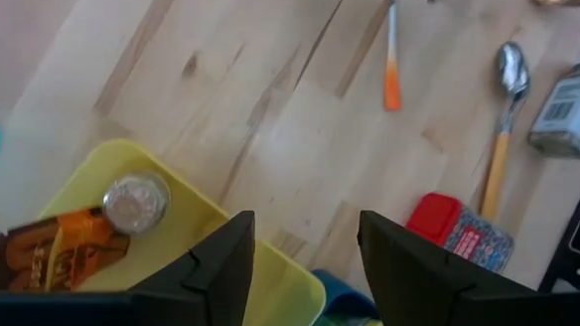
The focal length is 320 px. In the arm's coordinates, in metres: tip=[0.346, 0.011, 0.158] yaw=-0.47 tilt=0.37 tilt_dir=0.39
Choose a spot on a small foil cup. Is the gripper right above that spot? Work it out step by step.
Small foil cup: pixel (135, 201)
Spot straight below the gripper: (242, 176)
Error right in the image ≈ -0.075 m
Error up in the image ≈ -0.008 m
Image right, in the arm's axes = (cos(yaw), sin(yaw)) = (cos(-0.47), sin(-0.47)) = (0.892, -0.453)
Image up, in the arm's axes = (-sin(yaw), cos(yaw)) = (0.453, 0.892)
Move = error right × image right + error up × image up = -0.075 × (0.892, -0.453) + (-0.008) × (0.453, 0.892) = (-0.071, 0.027) m
New position = tip + move = (0.346, 0.011) + (-0.071, 0.027) = (0.275, 0.038) m
Length of the move = √((-0.071)² + 0.027²) = 0.076 m
Lined up (within 0.02 m)? 0.076 ≥ 0.02, so no
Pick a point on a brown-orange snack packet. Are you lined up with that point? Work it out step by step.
Brown-orange snack packet: pixel (54, 247)
Spot straight below the gripper: (242, 176)
Error right in the image ≈ -0.111 m
Error up in the image ≈ -0.026 m
Image right, in the arm's axes = (cos(yaw), sin(yaw)) = (cos(-0.47), sin(-0.47)) = (0.892, -0.453)
Image up, in the arm's axes = (-sin(yaw), cos(yaw)) = (0.453, 0.892)
Move = error right × image right + error up × image up = -0.111 × (0.892, -0.453) + (-0.026) × (0.453, 0.892) = (-0.111, 0.027) m
New position = tip + move = (0.346, 0.011) + (-0.111, 0.027) = (0.235, 0.038) m
Length of the move = √((-0.111)² + 0.027²) = 0.114 m
Lined up (within 0.02 m)? 0.114 ≥ 0.02, so no
